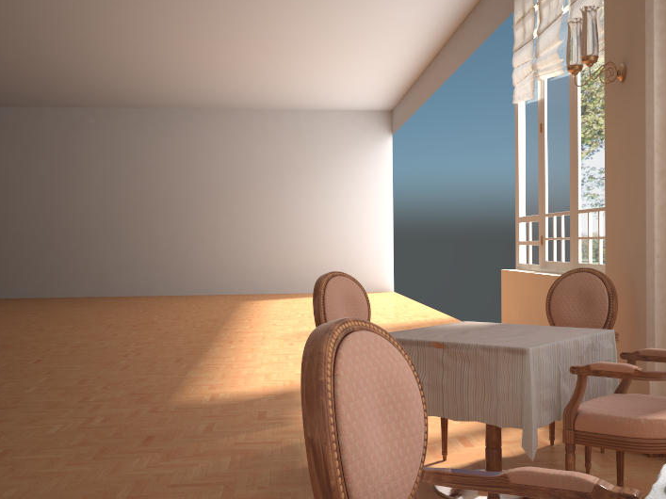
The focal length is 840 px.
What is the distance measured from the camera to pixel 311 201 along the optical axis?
18.3 meters

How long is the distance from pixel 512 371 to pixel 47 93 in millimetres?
15054

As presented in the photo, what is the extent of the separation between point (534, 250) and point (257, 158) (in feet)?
37.3

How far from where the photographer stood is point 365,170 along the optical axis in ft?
60.3

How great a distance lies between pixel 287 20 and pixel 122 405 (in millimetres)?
6727

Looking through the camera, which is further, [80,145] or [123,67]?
[80,145]

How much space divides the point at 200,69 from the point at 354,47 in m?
2.99

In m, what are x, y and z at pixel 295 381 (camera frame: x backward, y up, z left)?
(-6.52, -1.03, 0.29)

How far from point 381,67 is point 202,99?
15.2ft

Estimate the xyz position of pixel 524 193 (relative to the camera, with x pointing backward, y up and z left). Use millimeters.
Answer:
(-7914, 538, -1833)

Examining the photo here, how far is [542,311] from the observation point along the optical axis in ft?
22.5

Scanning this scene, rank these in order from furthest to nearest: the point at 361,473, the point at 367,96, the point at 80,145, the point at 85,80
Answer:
1. the point at 80,145
2. the point at 367,96
3. the point at 85,80
4. the point at 361,473

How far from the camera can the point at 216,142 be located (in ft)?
59.7

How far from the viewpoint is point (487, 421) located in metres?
3.15

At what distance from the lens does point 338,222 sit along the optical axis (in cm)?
1835

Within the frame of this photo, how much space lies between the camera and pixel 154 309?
14309mm

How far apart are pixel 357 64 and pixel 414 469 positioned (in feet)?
41.3

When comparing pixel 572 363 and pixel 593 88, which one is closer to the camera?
pixel 572 363

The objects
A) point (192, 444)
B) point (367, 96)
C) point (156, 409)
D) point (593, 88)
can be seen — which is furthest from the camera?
point (367, 96)

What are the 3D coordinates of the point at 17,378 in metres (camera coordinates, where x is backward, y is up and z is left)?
(-7.00, -1.05, 2.57)

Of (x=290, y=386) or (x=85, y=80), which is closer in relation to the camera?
(x=290, y=386)

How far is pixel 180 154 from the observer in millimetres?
18148

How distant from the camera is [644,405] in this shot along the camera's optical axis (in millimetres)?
3148
